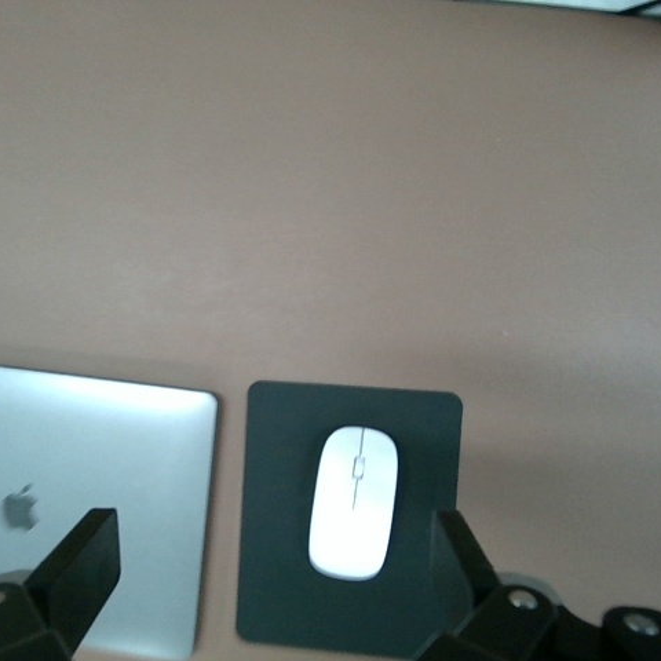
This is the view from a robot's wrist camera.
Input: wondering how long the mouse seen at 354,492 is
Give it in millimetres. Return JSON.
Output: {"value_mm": 116}
